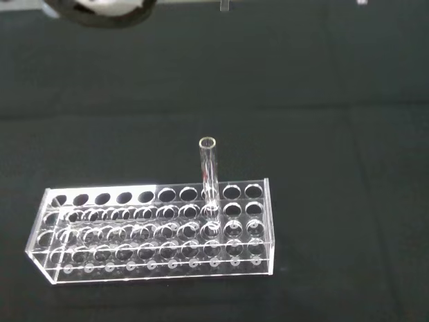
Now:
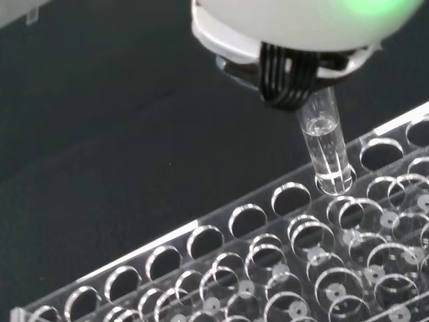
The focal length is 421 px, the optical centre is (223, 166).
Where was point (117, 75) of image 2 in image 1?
[141, 83]
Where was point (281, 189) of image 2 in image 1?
[187, 188]
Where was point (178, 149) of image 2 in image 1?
[155, 145]
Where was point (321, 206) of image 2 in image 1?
[200, 204]
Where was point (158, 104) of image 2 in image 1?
[156, 114]
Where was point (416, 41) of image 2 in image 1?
[300, 148]
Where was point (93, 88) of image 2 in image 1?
[123, 84]
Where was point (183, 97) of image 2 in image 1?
[171, 117]
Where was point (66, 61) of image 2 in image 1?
[113, 56]
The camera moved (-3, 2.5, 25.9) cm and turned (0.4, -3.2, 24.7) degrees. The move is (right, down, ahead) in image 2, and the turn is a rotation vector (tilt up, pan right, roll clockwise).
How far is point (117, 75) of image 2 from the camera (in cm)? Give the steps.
In image 1: (141, 83)
Lens distortion: small
With the camera's turn undone = (141, 83) rotated by (-0.4, 3.2, -24.7) degrees = (138, 123)
Disparity in y = 123 − 75 = 48 px
Pixels from centre = 123 − 166 = -43 px
Depth = (focal length × move down − pixels from centre × move ahead) / disparity = (421 × 2.5 − (-43) × 25.9) / 48 = (1052.5 − (-1113.7)) / 48 = 2166.2 / 48 = 45.1 cm
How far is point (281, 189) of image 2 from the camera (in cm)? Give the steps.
In image 1: (187, 188)
Lens distortion: small
With the camera's turn undone = (187, 188) rotated by (-0.4, 3.2, -24.7) degrees = (223, 199)
Disparity in x = 223 − 281 = -58 px
Pixels from centre = 223 − 223 = 0 px
Depth = (focal length × move right − pixels from centre × move ahead) / disparity = (421 × (-3) − 0 × 25.9) / (-58) = (-1263 − 0) / (-58) = -1263 / (-58) = 21.8 cm
